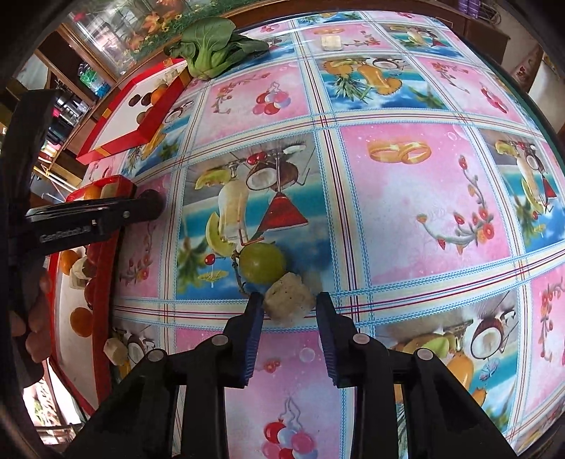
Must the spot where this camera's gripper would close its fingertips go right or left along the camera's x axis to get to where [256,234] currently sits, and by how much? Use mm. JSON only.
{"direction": "left", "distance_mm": 23}

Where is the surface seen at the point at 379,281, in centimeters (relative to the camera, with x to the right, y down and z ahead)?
(5.6, 2.3, 12.3)

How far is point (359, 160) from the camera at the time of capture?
0.148 meters

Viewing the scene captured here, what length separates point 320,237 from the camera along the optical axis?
0.140 meters

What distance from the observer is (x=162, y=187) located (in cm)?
19.3

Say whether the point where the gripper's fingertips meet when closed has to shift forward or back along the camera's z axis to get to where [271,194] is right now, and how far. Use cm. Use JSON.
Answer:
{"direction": "forward", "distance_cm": 2.8}

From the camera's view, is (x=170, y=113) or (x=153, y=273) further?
(x=170, y=113)

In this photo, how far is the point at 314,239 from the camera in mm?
140

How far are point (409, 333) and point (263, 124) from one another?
206 millimetres

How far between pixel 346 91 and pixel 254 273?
191 mm

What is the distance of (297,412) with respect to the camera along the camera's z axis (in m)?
0.109

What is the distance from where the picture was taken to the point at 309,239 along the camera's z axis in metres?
0.141

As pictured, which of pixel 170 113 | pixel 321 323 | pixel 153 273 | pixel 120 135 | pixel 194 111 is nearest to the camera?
pixel 321 323

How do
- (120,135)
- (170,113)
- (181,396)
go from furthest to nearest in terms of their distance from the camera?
(120,135) → (170,113) → (181,396)

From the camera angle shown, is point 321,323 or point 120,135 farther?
point 120,135

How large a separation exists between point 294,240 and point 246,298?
5.0 cm

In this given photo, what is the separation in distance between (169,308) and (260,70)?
0.970ft

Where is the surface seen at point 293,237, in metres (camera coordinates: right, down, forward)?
(0.004, -0.004, 0.144)

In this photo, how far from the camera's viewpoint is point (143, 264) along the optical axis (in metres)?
0.173

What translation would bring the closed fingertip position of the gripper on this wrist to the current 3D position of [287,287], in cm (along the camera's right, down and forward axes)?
(-0.1, -1.3, -1.5)

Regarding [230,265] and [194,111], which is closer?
[230,265]

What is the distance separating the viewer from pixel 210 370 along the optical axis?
0.061 metres

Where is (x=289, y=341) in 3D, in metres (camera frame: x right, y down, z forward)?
(0.000, 0.061, 0.126)

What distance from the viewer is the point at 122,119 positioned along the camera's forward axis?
29.1 centimetres

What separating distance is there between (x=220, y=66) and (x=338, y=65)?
17.0cm

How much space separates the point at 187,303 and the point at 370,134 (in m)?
0.197

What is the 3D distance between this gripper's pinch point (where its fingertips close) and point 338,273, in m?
0.035
